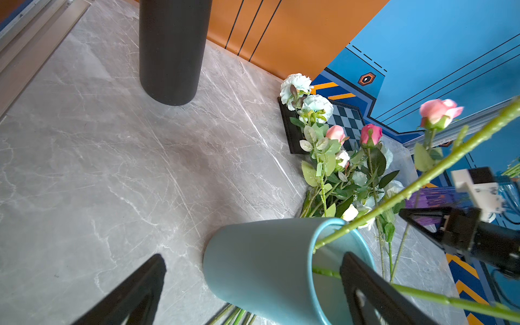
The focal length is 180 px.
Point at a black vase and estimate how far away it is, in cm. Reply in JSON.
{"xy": [174, 22], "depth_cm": 22.4}
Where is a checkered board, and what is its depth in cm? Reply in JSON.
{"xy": [345, 117], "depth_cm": 55.6}
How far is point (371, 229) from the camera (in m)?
0.486
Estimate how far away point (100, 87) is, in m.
0.298
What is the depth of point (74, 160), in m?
0.249
